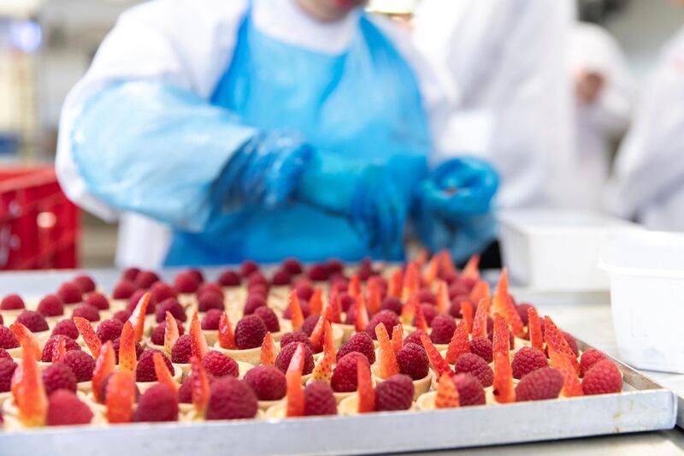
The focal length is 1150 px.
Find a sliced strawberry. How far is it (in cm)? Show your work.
Pixel: (103, 369)
Opposite edges: (95, 400), (110, 340)
Span in the image = sqrt((110 - 95)^2 + (400 - 340)^2) = 62 px
Real span ≈ 2.8 cm
Depth = focal length * real span / span in the image = 1150 * 2.8 / 62 = 51.9 cm
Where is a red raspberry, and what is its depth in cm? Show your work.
Pixel: (231, 399)
Opposite edges: (209, 397), (257, 404)
Span in the image = sqrt((257 - 209)^2 + (404 - 397)^2) = 49 px
Real span ≈ 2.1 cm
Depth = focal length * real span / span in the image = 1150 * 2.1 / 49 = 49.3 cm
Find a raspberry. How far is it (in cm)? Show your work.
Pixel: (539, 385)
Opposite edges: (515, 393), (562, 377)
Span in the image = sqrt((562 - 515)^2 + (393 - 377)^2) = 50 px
Real span ≈ 2.2 cm
Depth = focal length * real span / span in the image = 1150 * 2.2 / 50 = 50.6 cm
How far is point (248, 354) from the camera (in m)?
0.607
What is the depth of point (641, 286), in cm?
58.8
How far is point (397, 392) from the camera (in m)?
0.511
